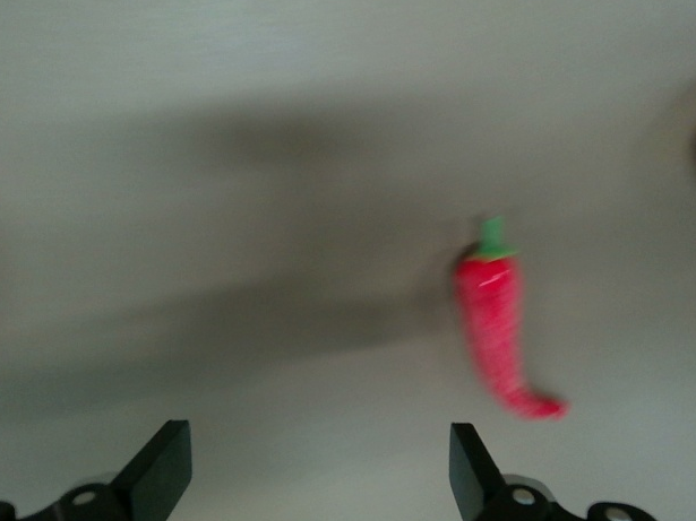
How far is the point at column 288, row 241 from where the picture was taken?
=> about 0.230 m
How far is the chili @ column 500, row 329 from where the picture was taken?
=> about 0.246 m
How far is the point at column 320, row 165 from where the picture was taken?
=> about 0.217 m
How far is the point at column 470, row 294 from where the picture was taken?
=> about 0.236 m
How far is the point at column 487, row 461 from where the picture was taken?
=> about 0.121 m
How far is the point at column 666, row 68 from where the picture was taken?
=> about 0.229 m
